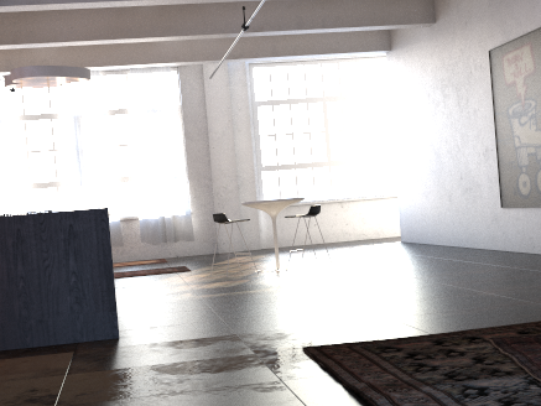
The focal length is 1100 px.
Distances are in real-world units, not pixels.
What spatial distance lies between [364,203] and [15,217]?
49.2 feet

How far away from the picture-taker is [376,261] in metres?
14.6

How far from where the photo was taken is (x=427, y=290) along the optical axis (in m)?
9.76

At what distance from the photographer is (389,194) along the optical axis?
22755mm

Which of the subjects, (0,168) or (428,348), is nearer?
(428,348)

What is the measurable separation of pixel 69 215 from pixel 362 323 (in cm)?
227

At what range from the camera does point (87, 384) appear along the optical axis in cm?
599

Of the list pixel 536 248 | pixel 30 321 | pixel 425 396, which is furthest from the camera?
pixel 536 248

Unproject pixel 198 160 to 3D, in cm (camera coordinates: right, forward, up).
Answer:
(-141, 2195, 84)

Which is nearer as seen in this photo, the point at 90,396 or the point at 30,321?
the point at 90,396

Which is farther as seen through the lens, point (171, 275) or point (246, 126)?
point (246, 126)

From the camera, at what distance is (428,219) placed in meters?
18.1

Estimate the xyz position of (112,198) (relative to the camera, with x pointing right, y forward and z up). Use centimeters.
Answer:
(-306, 2160, 8)

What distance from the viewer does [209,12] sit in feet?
53.8

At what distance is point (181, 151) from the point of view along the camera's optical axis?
71.8 feet

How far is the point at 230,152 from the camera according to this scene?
2192cm

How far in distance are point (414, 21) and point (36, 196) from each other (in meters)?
8.71

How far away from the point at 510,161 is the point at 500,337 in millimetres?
8187

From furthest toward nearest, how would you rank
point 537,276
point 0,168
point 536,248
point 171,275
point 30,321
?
1. point 0,168
2. point 171,275
3. point 536,248
4. point 537,276
5. point 30,321

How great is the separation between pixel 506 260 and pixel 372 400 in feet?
27.6

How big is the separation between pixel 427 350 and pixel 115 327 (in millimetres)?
2996

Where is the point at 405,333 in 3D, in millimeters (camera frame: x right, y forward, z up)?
(855, 6882, -827)

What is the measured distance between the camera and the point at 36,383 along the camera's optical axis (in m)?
6.22
